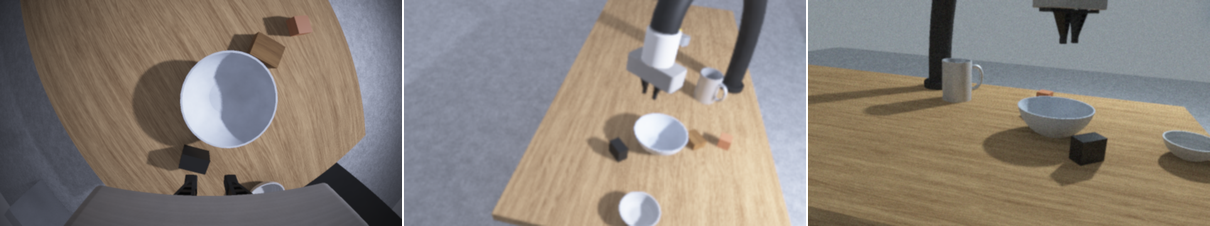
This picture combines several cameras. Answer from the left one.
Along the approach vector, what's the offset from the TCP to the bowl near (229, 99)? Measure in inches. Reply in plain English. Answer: Moving straight along its axis, the tool tip reaches the level of the bowl near (229, 99) after 7 inches.
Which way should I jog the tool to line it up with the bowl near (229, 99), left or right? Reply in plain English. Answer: The lateral correction needed for the bowl near (229, 99) is to the right.
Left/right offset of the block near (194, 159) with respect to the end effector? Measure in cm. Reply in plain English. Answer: Centering the tool tip on the block near (194, 159) calls for a sideways translation of 2 centimeters left.
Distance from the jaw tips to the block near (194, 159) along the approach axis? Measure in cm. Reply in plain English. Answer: Depth-wise, along the approach, the block near (194, 159) lies in front of the fingers by 14 centimeters.
